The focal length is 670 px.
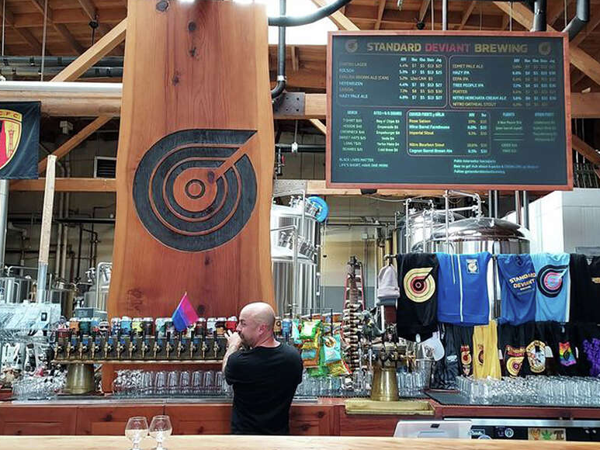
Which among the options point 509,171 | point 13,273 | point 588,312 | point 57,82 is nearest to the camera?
point 509,171

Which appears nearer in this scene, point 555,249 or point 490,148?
point 490,148

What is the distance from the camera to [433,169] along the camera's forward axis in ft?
14.9

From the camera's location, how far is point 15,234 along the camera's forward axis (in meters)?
15.2

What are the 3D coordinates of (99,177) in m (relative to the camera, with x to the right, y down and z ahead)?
(-4.10, -0.98, 14.05)

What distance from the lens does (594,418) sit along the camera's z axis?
4.44 m

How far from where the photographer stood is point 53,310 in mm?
6239

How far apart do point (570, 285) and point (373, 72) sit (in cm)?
254

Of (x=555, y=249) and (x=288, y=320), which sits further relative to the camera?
(x=555, y=249)

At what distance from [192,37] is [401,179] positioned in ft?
5.74

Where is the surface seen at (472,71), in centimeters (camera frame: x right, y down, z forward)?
(121, -107, 468)

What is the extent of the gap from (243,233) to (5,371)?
3.43m

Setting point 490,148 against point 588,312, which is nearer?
point 490,148

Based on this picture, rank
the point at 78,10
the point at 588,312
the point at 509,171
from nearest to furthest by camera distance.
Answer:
1. the point at 509,171
2. the point at 588,312
3. the point at 78,10

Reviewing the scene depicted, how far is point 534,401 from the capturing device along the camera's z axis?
4.64m

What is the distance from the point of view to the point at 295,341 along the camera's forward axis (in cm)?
444

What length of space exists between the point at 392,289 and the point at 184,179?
215 centimetres

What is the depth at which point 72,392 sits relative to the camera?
4.38 meters

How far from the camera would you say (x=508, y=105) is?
4636mm

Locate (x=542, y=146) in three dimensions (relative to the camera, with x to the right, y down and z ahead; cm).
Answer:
(167, -54, 456)

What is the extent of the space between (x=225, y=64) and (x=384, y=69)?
110 centimetres

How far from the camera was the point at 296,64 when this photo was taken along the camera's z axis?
11.4m

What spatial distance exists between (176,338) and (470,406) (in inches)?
78.3
